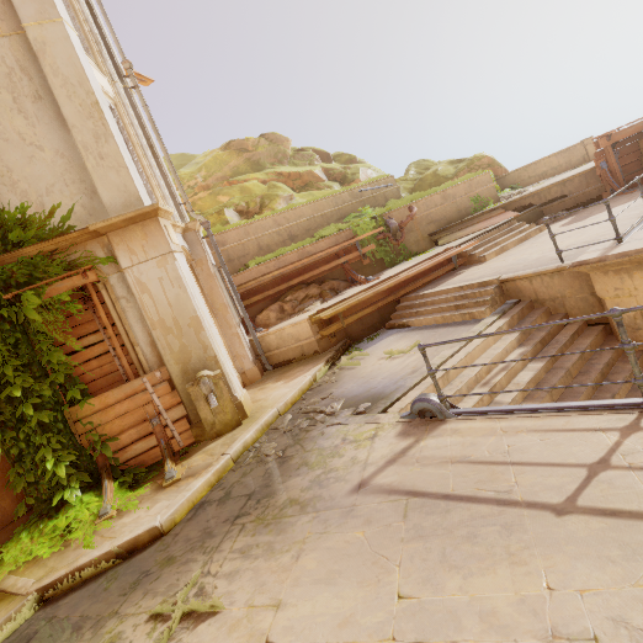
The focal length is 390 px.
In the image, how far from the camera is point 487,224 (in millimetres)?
14454

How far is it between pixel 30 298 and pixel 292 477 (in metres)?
5.38

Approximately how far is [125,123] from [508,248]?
37.4 ft

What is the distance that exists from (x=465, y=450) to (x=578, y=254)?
6.18 meters

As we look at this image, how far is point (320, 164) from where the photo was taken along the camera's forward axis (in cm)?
2705

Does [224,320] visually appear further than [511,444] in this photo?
Yes

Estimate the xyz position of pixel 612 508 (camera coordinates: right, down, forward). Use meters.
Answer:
(2.15, 1.37, 3.17)

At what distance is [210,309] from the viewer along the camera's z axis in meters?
10.1

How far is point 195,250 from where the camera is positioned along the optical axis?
32.9 ft

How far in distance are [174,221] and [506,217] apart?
1149 centimetres

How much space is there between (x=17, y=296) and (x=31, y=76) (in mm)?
4128

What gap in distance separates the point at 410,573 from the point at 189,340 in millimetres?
5629

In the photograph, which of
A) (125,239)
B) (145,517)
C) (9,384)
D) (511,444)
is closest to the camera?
(511,444)

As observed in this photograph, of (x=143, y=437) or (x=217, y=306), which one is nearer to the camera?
(x=143, y=437)

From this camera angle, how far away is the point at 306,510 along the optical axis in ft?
15.1

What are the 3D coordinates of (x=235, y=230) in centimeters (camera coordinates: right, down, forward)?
(-303, -321, 1348)

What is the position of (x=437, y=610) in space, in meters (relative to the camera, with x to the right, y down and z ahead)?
(0.79, 1.98, 2.92)

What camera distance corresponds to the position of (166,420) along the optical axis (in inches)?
294

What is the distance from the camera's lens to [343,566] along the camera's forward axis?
11.9ft

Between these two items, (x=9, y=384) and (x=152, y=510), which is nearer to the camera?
(x=152, y=510)

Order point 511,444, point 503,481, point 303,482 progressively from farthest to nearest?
1. point 303,482
2. point 511,444
3. point 503,481

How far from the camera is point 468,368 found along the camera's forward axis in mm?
7245

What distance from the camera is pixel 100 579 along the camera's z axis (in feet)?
16.0
